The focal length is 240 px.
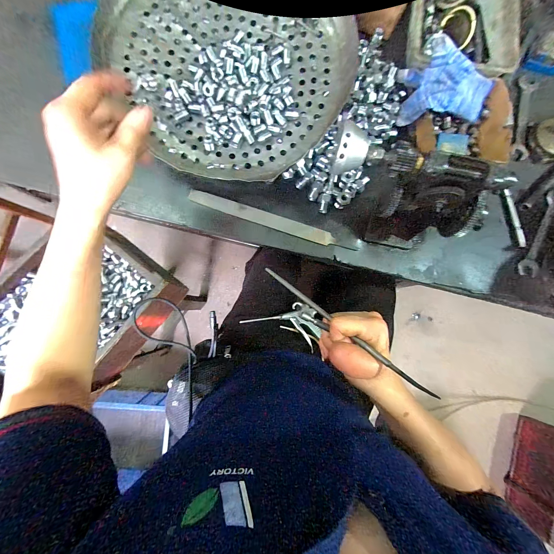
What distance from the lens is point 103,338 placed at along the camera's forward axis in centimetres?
45.9

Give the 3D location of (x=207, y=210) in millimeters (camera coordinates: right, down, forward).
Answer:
(-122, -116, 425)

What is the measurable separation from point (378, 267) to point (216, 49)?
0.448 m

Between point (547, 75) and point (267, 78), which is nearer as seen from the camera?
point (267, 78)

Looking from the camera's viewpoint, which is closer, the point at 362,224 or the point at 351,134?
the point at 351,134

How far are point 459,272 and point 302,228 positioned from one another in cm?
29.1

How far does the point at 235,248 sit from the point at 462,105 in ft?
2.546

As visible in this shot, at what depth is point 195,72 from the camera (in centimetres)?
38.2

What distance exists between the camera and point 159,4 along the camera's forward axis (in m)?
0.389

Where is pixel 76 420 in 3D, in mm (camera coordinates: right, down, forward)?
(-193, 138, 235)

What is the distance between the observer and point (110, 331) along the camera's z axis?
0.457 meters

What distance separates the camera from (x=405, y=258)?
0.429 m

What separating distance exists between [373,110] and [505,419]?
1.307 meters

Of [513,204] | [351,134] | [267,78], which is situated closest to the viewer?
[351,134]

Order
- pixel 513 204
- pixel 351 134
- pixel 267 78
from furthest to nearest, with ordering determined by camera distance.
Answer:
pixel 513 204, pixel 267 78, pixel 351 134

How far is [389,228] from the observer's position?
42.2 cm

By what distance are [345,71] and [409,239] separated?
0.290 meters

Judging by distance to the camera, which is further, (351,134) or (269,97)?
(269,97)

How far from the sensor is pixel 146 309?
46.1 cm

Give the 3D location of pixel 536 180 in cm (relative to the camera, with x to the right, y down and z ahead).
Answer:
(47.8, -17.8, 44.9)

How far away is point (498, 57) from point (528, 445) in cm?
128.0

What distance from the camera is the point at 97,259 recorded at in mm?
256

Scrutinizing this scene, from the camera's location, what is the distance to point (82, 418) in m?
0.240
